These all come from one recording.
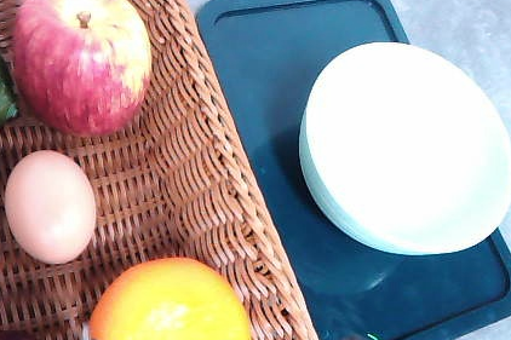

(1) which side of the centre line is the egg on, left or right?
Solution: Left
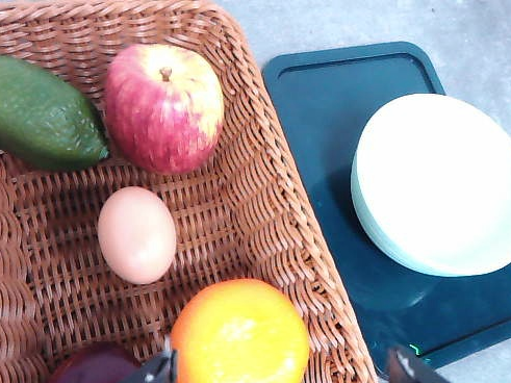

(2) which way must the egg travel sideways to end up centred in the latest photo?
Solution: Right
